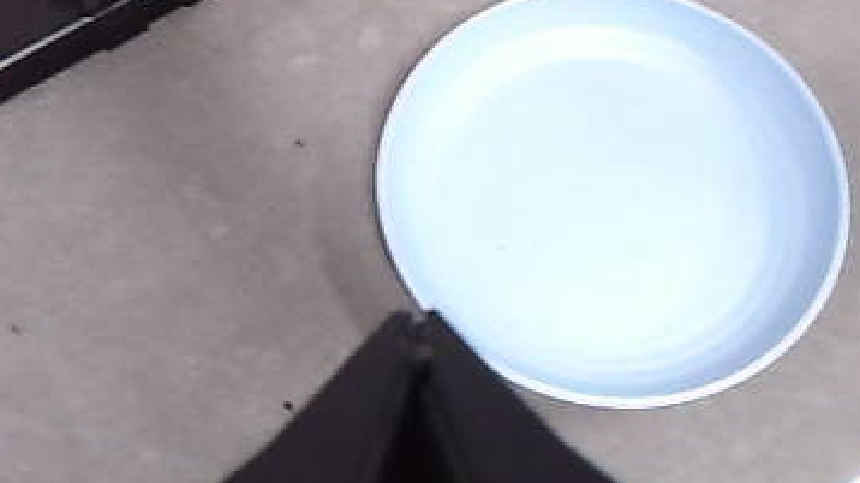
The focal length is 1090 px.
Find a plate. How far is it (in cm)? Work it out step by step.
Location: (613, 195)
Endpoints: (441, 41), (789, 343)
Span in the image = sqrt((789 - 441)^2 + (343 - 41)^2) = 461 px
Physical span: about 19.8 cm
Distance = focal length * physical span / span in the image = 1090 * 19.8 / 461 = 46.8 cm
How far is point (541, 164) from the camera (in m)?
0.49
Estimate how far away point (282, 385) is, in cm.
45.3
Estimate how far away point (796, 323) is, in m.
0.43
